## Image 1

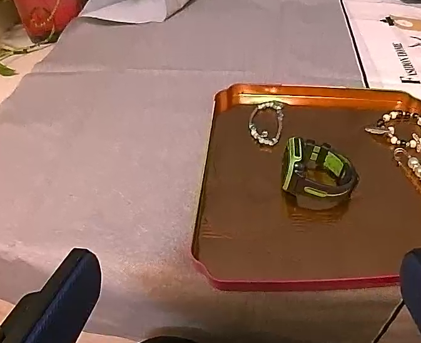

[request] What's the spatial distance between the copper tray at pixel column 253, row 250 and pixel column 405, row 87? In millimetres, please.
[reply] 321 millimeters
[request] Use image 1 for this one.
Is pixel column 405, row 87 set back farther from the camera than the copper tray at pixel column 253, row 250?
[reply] Yes
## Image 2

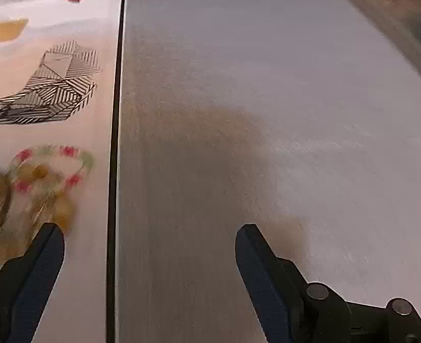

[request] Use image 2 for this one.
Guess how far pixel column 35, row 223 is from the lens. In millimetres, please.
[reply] 173 millimeters
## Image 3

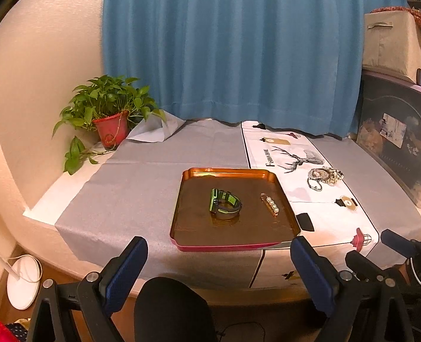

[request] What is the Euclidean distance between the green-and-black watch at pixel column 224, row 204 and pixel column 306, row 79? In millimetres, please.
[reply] 687 millimeters
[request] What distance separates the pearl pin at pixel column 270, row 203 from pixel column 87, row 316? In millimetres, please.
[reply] 409 millimeters
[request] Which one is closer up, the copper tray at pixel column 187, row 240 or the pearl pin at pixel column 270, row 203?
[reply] The copper tray
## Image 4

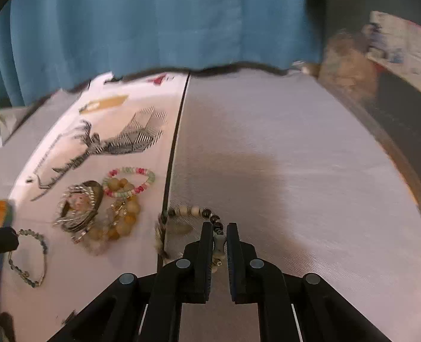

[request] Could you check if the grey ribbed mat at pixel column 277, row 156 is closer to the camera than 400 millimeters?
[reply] Yes
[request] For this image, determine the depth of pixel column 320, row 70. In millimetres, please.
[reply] 402 millimeters
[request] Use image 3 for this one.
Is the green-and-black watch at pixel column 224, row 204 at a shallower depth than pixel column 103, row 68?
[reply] Yes
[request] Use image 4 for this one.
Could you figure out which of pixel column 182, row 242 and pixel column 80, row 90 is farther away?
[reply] Pixel column 80, row 90
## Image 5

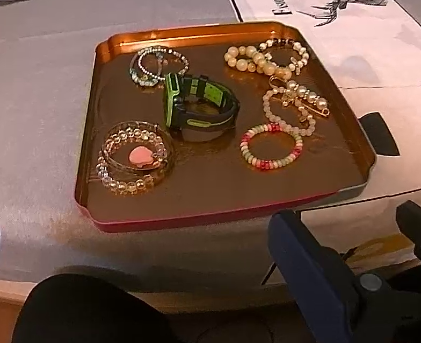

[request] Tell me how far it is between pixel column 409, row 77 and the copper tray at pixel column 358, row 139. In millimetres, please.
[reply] 167 millimeters
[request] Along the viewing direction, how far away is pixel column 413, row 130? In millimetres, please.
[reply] 308 millimeters
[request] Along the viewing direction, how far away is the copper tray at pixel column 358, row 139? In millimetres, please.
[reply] 285 millimeters
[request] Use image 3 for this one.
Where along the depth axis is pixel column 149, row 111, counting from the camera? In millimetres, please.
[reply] 646 millimeters
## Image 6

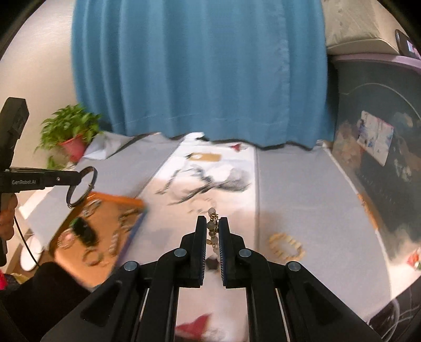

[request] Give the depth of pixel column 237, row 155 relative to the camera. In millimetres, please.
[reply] 585 millimeters
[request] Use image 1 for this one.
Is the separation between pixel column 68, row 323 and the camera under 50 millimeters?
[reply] No
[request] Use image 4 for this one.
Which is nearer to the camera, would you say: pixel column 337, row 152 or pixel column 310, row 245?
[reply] Pixel column 310, row 245
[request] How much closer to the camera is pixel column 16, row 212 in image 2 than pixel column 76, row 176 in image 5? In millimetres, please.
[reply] 79 millimeters
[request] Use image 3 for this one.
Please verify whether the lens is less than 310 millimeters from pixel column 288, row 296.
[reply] No
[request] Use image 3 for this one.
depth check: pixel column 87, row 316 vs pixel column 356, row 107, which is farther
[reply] Pixel column 356, row 107
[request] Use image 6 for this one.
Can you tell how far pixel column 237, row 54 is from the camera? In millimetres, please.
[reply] 444 millimeters
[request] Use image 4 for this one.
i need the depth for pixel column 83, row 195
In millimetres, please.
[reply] 164 millimeters
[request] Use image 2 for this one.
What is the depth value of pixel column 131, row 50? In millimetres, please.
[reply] 288 millimeters
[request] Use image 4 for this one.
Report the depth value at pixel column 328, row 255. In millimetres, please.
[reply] 125 millimeters
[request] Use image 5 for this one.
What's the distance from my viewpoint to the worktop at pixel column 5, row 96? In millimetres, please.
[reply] 337 millimeters
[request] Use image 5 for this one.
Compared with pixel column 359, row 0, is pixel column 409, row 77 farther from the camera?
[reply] No
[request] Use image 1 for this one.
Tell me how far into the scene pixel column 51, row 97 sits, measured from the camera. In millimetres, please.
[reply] 503 millimeters
